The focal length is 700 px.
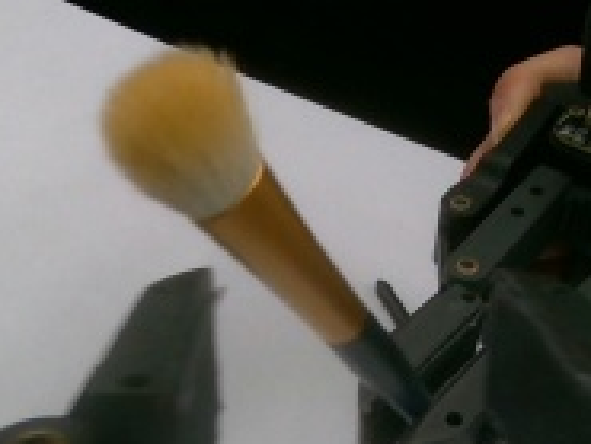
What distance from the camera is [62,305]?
26.8cm

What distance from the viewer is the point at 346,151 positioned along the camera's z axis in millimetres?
454

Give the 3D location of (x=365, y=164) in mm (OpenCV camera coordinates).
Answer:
(44, -36, 445)

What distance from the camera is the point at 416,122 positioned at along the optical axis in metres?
1.118

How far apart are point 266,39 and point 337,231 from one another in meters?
0.835

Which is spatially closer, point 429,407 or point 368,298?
point 429,407

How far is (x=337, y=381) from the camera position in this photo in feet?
0.914

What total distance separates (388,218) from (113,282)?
0.563 ft

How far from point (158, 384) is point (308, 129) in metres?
0.400

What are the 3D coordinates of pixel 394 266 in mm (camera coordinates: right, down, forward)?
(51, 24, 360)

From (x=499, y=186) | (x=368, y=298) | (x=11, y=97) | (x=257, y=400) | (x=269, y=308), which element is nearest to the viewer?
(x=499, y=186)

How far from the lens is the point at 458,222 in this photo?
0.176 m

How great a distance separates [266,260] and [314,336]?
8.88 inches

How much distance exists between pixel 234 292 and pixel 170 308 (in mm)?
218

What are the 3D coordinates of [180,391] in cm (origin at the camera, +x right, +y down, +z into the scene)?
(-1.2, 1.8, 7.2)

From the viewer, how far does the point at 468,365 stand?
14.2cm

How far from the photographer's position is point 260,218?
69 millimetres

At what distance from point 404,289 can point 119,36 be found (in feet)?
0.931

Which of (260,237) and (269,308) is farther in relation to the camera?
(269,308)

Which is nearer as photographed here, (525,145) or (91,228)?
(525,145)

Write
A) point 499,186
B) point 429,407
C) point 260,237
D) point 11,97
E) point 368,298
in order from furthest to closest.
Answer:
point 11,97
point 368,298
point 499,186
point 429,407
point 260,237

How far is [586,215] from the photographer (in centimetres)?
18.4

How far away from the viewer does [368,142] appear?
473 mm
